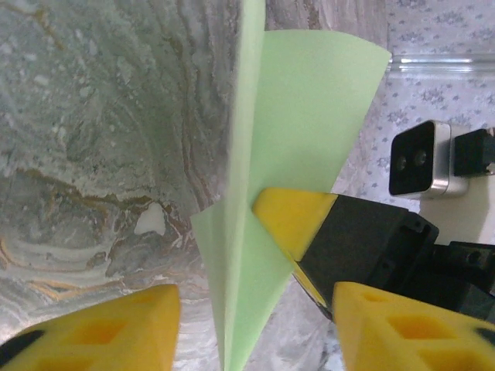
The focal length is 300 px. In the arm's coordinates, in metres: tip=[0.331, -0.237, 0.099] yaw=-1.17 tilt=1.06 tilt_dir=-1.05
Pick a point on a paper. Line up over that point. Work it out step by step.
Paper: at (320, 76)
Spot straight below the gripper: (90, 234)
Gap right in the picture ≈ 0.095 m
Gap up in the picture ≈ 0.064 m
Picture right, in the arm's axes = (cos(yaw), sin(yaw)) = (cos(-1.17), sin(-1.17)) = (0.390, -0.921)
Picture up, in the arm's axes = (-sin(yaw), cos(yaw)) = (0.921, 0.390)
Move = gap right · picture right + gap up · picture up = 0.095 · (0.390, -0.921) + 0.064 · (0.921, 0.390) = (0.096, -0.063) m
Goal = tip + move = (0.331, -0.237) + (0.096, -0.063) = (0.427, -0.300) m
Distance to move = √(0.096² + (-0.063)²) = 0.115 m
Lined up to begin with (within 0.02 m)? 0.115 ≥ 0.02, so no
